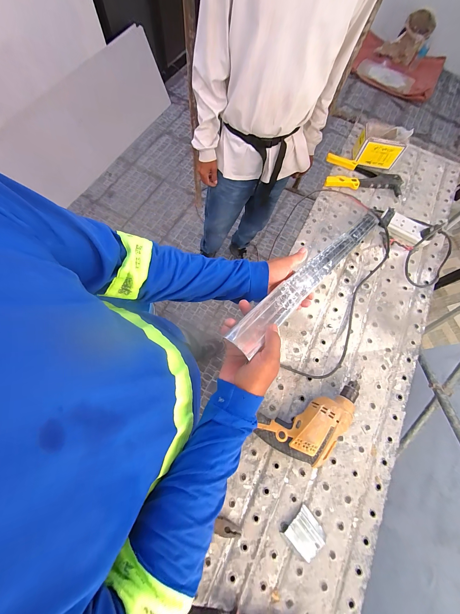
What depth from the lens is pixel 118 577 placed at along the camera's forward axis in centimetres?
22.8

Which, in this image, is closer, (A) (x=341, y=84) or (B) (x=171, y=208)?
(A) (x=341, y=84)

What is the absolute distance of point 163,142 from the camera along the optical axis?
6.697 feet

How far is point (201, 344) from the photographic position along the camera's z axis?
1359 mm

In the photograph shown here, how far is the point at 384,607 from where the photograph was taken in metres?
0.615

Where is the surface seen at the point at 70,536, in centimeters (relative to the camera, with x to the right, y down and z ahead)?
(-11.2, 16.2, 16.1)

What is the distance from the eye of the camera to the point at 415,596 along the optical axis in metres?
0.574

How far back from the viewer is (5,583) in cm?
12.7

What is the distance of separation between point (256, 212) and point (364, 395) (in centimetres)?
92.9

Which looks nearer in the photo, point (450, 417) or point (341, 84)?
point (450, 417)

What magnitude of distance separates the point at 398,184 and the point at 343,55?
0.410m

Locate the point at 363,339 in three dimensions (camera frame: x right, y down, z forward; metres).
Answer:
(0.342, 0.083, 0.589)

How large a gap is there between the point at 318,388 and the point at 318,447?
0.438 ft

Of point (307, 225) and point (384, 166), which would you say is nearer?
point (307, 225)

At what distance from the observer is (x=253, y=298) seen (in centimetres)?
40.8

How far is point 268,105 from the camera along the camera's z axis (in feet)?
2.246

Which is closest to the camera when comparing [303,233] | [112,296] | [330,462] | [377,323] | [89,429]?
[89,429]

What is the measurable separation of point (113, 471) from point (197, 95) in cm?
98.3

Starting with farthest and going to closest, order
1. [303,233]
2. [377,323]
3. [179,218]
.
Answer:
1. [179,218]
2. [303,233]
3. [377,323]

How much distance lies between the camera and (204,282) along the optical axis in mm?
375

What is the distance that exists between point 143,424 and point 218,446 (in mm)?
97

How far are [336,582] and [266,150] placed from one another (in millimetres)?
1141

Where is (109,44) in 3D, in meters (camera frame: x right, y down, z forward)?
(-0.805, -1.744, 1.527)
